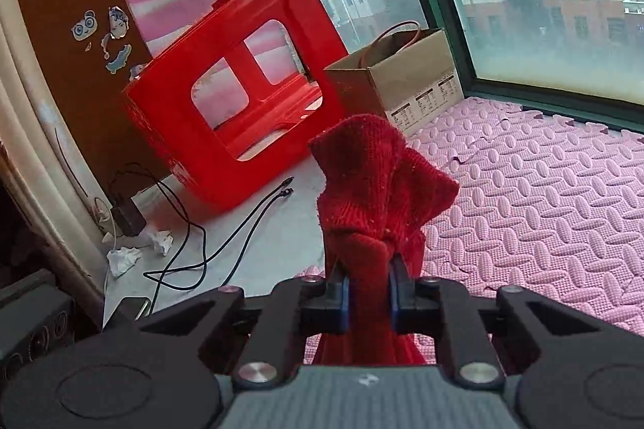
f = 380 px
Judging from the image, how far is the cardboard box near (409, 86) from the red plastic stool near (203, 157)? 352 mm.
Across, is the cardboard box bigger than 400 mm? Reply YES or NO. NO.
Estimate the camera's range to the red plastic stool. 576 mm.
Estimate the camera's range to the cardboard box. 591 mm.
